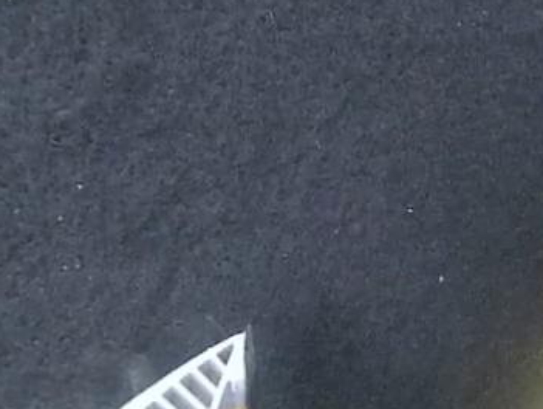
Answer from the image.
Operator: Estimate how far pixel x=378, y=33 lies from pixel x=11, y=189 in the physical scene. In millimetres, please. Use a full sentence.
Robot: The real-world distance between pixel x=11, y=189 and pixel x=378, y=33 is approximately 94 mm.
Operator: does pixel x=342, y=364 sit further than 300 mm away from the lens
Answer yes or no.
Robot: no
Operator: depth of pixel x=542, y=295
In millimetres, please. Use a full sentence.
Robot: In this image, the depth of pixel x=542, y=295 is roughly 166 mm.
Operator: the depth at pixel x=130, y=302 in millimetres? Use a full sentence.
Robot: The camera is separated from pixel x=130, y=302 by 152 mm.
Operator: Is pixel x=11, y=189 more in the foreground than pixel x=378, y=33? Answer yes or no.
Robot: yes
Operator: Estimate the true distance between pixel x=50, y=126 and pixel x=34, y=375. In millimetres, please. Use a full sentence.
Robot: A string stretched from pixel x=50, y=126 to pixel x=34, y=375 would measure 54 mm.
